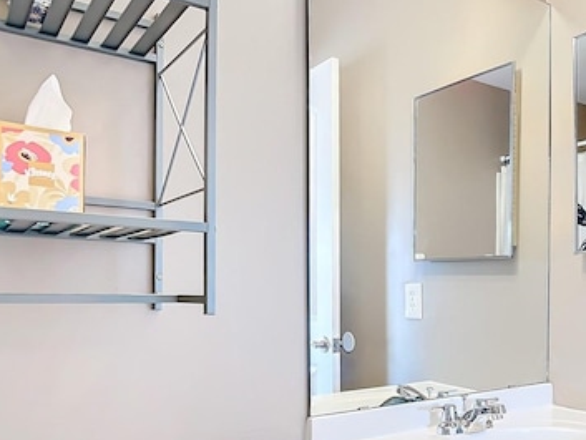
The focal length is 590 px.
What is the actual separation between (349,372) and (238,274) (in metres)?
0.35

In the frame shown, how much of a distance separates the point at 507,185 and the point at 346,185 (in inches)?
21.2

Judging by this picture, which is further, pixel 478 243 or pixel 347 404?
pixel 478 243

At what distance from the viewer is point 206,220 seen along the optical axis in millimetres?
863

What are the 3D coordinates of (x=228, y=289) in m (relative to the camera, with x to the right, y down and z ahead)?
(-0.12, 0.13, 1.12)

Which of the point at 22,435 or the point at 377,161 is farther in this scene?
the point at 377,161

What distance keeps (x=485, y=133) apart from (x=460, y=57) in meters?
0.21

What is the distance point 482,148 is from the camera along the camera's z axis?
1567 mm

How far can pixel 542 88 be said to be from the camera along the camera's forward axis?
1.61 metres

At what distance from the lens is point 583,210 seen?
4.84 ft

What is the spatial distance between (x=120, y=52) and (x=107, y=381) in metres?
0.56

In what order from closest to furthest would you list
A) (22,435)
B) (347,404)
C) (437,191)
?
(22,435), (347,404), (437,191)

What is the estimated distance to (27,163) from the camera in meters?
0.81

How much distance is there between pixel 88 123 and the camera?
1.04m

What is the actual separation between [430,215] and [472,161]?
0.68ft

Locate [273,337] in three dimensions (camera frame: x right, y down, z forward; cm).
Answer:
(-4, 24, 116)

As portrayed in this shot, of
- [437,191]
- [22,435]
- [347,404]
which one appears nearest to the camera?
[22,435]

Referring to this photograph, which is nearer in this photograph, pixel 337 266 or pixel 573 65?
pixel 337 266

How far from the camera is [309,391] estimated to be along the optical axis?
1.19 meters

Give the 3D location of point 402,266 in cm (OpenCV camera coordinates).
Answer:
(26, 11, 140)

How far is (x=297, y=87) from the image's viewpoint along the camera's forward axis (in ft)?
4.09

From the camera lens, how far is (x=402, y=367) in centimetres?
135

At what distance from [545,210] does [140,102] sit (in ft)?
3.60
